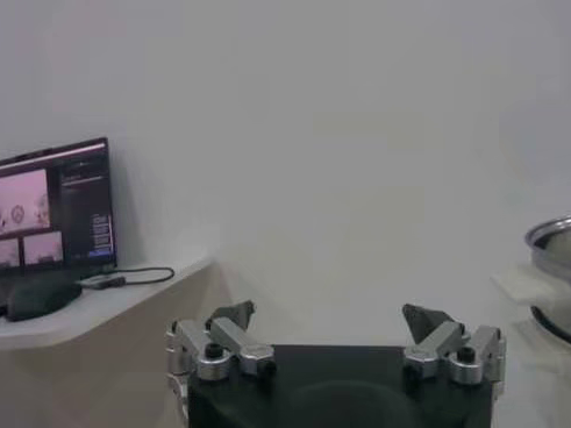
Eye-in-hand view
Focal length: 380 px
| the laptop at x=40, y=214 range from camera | 81.7 centimeters |
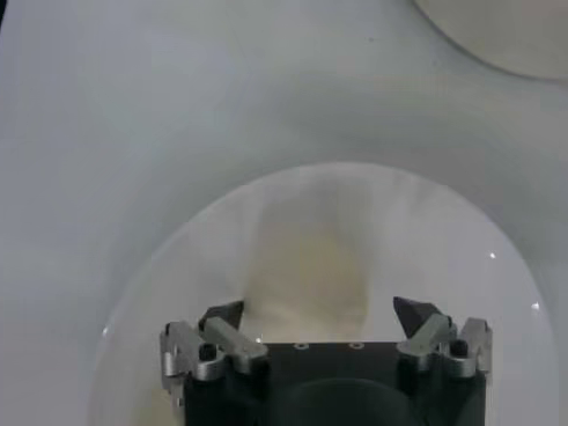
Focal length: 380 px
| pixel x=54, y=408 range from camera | 22.9 centimeters |
